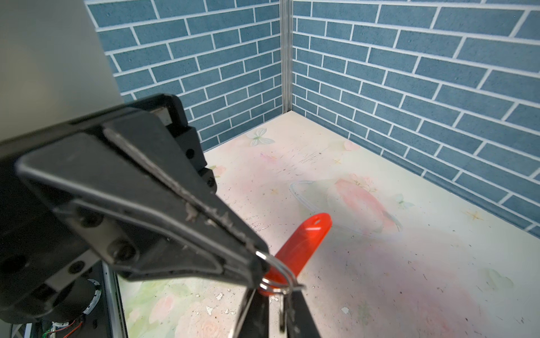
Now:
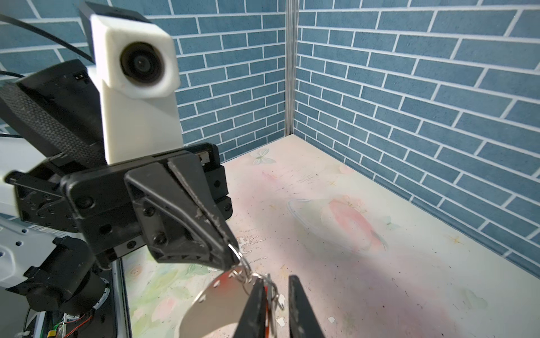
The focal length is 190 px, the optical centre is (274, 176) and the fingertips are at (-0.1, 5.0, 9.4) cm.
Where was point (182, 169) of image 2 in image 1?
[135, 139]
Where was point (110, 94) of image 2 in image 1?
out of view
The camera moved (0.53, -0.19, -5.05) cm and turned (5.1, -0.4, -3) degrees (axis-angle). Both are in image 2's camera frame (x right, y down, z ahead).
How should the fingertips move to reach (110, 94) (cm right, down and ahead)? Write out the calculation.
In image 1: out of view, so can't triangulate
Estimated depth ~ 9.6 cm
Right of the camera ~ -8.3 cm
Down from the camera ~ -3.9 cm
Offset = (right, down, depth) - fingertips = (-8.3, -3.9, 9.6) - (-0.1, 5.0, 9.4) = (-8.2, -8.9, 0.2) cm
Would the fingertips close on that exact spot? no
